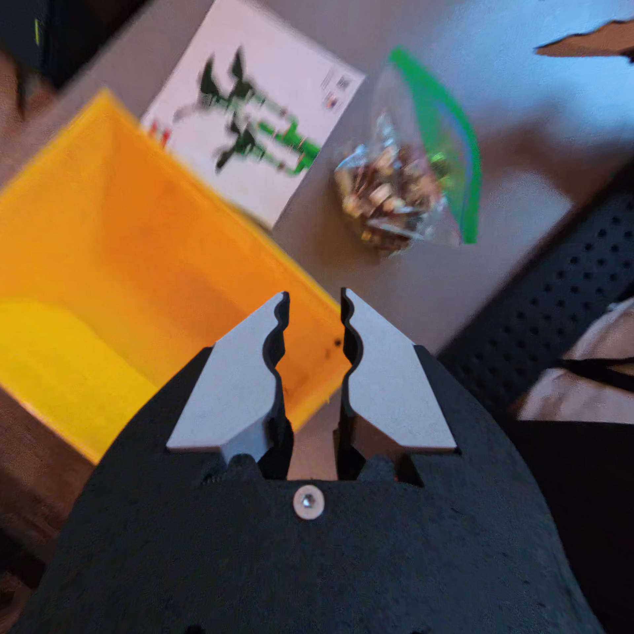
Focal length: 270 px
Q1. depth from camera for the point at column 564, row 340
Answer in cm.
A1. approx. 30.3 centimetres

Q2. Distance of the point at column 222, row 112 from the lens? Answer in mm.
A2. approx. 291 millimetres

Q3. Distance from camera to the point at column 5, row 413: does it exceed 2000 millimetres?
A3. no

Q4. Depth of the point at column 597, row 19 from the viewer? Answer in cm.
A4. approx. 30.4 centimetres

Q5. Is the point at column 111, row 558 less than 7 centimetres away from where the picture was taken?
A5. yes

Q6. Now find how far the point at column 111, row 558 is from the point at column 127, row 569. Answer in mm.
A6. approx. 4 millimetres

